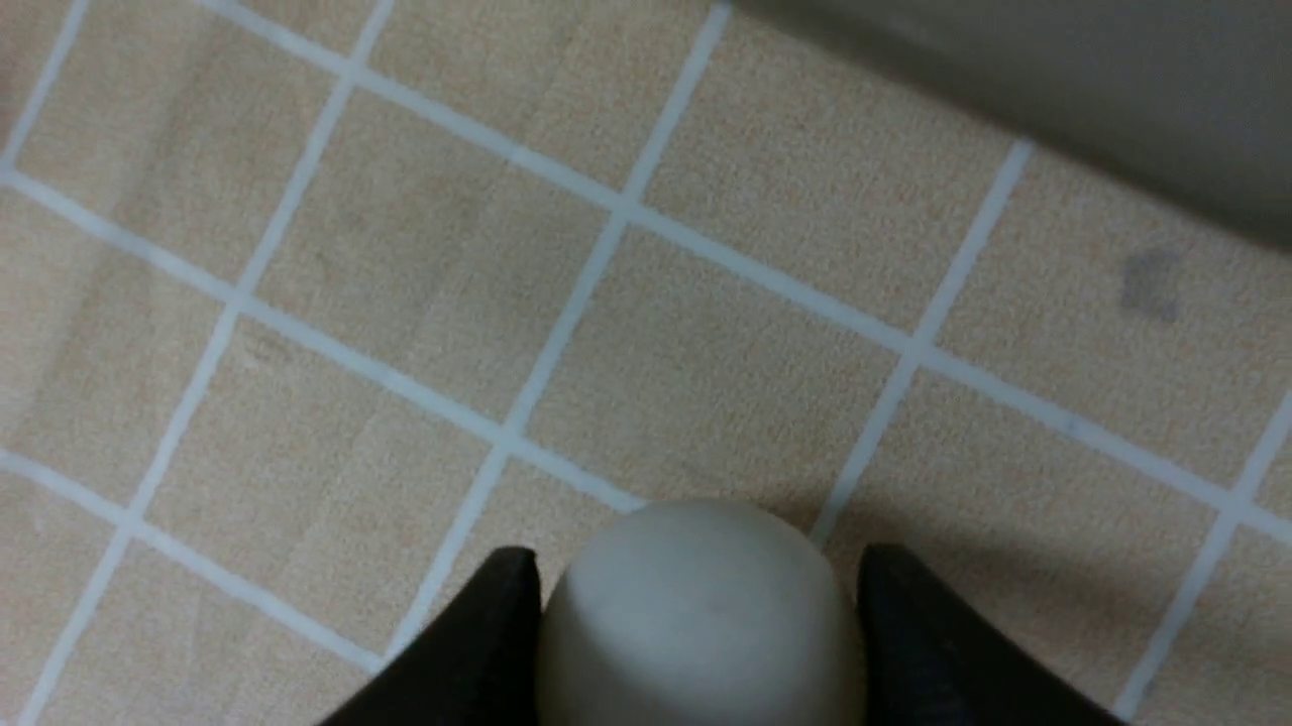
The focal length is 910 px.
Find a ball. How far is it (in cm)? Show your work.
Position in the image: (697, 631)
Endpoints: (544, 613), (852, 613)
Size in the image = 852 − 544 = 308 px
Physical size ≈ 3.5 cm
Distance from the camera = focal length × physical size / size in the image = 910 × 3.5 / 308 = 10.3 cm
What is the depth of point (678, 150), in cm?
13.7
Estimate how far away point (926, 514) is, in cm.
13.1
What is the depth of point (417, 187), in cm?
14.1
